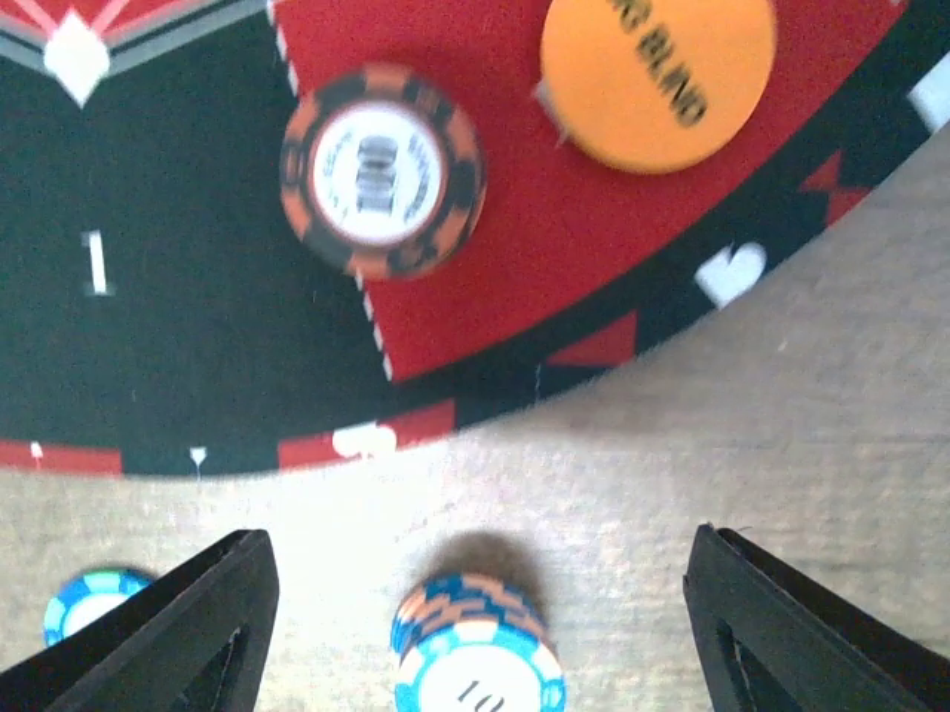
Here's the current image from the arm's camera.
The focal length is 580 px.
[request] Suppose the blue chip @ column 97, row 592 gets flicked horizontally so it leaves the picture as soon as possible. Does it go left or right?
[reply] left
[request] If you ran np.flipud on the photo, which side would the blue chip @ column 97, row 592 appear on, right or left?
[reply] left
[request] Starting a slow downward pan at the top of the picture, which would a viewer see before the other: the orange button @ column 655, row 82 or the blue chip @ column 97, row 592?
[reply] the orange button
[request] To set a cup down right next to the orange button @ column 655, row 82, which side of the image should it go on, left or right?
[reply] right
